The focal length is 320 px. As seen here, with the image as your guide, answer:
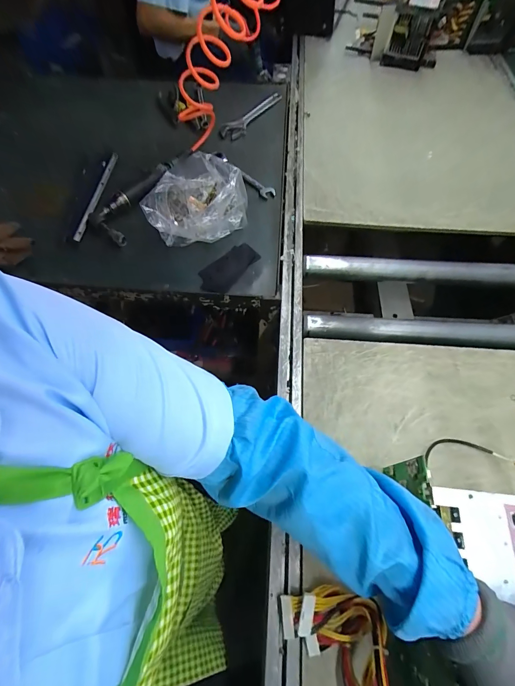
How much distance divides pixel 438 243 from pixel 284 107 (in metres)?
0.635

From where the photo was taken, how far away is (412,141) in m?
0.780

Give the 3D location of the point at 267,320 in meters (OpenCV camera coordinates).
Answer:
(0.021, -0.046, 0.650)

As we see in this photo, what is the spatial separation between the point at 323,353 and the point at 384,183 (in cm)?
43.1

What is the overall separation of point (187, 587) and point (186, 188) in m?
0.697

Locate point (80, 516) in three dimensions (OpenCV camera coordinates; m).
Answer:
(-0.103, 0.101, 0.188)

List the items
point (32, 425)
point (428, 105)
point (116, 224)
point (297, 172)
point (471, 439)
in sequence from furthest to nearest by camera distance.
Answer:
1. point (428, 105)
2. point (297, 172)
3. point (116, 224)
4. point (471, 439)
5. point (32, 425)

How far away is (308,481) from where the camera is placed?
271mm

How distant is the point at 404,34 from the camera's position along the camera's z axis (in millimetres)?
924

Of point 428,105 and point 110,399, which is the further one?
point 428,105

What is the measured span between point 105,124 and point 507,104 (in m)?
1.211

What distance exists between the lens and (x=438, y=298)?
1.079 m

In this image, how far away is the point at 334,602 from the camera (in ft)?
1.234

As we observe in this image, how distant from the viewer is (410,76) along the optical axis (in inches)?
37.00

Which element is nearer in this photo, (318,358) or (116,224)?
(318,358)

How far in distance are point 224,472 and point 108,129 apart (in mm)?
1235

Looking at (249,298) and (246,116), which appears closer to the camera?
(249,298)

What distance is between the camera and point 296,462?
273mm

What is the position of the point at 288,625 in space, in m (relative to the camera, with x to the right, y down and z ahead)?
(0.037, 0.329, 0.374)

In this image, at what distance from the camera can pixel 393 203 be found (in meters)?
0.690

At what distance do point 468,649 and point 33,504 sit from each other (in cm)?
32.4

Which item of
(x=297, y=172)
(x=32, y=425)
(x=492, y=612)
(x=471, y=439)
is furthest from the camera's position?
(x=297, y=172)

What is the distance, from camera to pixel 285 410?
32.1 cm
